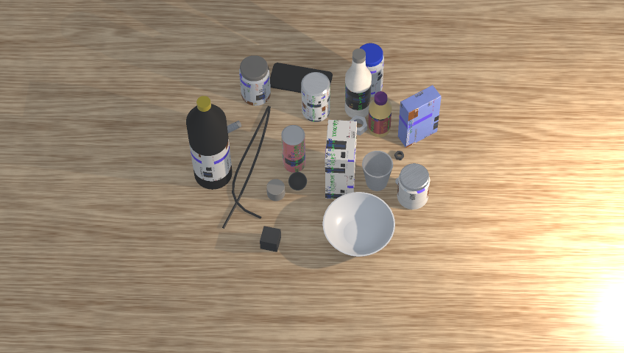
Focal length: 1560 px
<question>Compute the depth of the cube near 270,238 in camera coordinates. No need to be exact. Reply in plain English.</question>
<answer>The cube near 270,238 sits about 347 cm away.</answer>
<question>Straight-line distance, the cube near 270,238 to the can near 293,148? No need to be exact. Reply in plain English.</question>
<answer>Around 21 cm, point to point.</answer>
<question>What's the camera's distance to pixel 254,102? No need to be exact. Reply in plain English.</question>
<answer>Maybe 367 cm.</answer>
